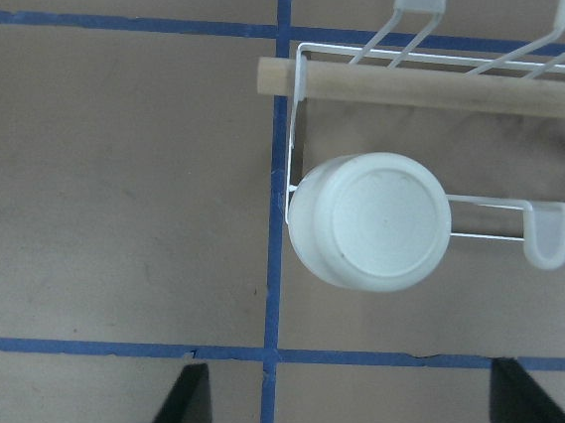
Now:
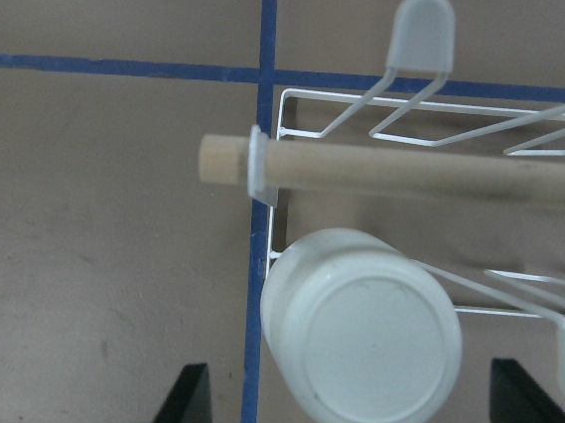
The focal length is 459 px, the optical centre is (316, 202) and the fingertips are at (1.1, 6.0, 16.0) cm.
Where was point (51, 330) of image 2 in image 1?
[99, 255]
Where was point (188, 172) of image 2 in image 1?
[216, 117]
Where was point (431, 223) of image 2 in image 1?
[427, 159]
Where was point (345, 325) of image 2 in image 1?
[363, 204]
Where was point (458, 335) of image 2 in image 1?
[448, 214]
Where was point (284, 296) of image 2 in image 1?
[314, 191]
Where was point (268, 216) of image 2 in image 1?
[287, 156]
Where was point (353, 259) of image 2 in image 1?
[370, 156]
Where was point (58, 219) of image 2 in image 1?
[102, 160]
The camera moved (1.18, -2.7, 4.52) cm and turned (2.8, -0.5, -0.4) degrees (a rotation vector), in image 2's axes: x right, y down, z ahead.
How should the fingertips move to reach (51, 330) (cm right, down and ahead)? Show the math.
In image 1: (99, 255)
Lens distortion: small
With the camera's turn undone = (99, 255) rotated by (-2.8, 0.5, 0.4) degrees = (102, 276)
Parallax in y = 276 − 330 = -54 px
Pixels from centre = 276 − 202 = 74 px
Depth = (focal length × move down − pixels from centre × move ahead) / parallax = (459 × (-2.7) − 74 × 4.52) / (-54) = (-1239.3 − 334.48) / (-54) = -1573.78 / (-54) = 29.1 cm
Right of the camera = (x − centre x) × depth / focal length = (51 − 316) × 29.1 / 459 = -16.8 cm
Down from the camera = (y − centre y) × depth / focal length = (330 − 202) × 29.1 / 459 = 8.1 cm
From the fingertips = (right, down, depth) − fingertips = (-16.8, 8.1, 29.1) − (1.1, 6.0, 16.0) = (-17.9, 2.1, 13.1) cm
Between the fingers? no
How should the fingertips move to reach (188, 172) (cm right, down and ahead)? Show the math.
In image 1: (216, 117)
Lens distortion: small
With the camera's turn undone = (216, 117) rotated by (-2.8, 0.5, 0.4) degrees = (221, 139)
Parallax in x = 221 − 188 = 33 px
Pixels from centre = 221 − 316 = -95 px
Depth = (focal length × move right − pixels from centre × move ahead) / parallax = (459 × 1.18 − (-95) × 4.52) / 33 = (541.62 − (-429.4)) / 33 = 971.02 / 33 = 29.4 cm
Right of the camera = (x − centre x) × depth / focal length = (188 − 316) × 29.4 / 459 = -8.2 cm
Down from the camera = (y − centre y) × depth / focal length = (172 − 202) × 29.4 / 459 = -1.9 cm
From the fingertips = (right, down, depth) − fingertips = (-8.2, -1.9, 29.4) − (1.1, 6.0, 16.0) = (-9.3, -7.9, 13.4) cm
Between the fingers? no
